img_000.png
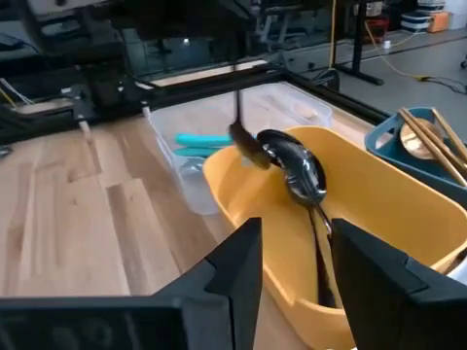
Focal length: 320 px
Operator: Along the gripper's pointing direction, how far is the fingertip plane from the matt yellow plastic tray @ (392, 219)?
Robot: approximately 0.155 metres
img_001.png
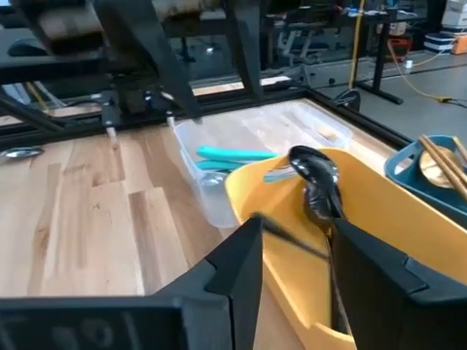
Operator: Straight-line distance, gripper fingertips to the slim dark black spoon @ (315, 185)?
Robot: approximately 0.221 metres
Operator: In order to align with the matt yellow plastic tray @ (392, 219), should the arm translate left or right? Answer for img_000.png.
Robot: right
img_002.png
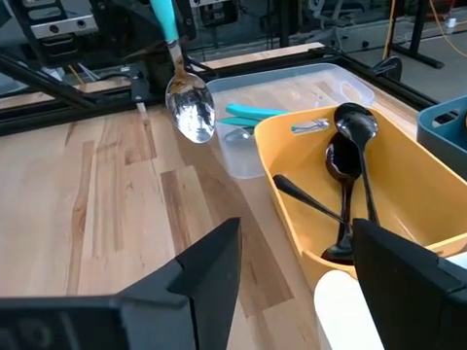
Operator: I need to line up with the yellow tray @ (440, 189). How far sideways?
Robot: right 0.133 metres
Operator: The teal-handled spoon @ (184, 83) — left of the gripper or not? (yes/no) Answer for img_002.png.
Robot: yes
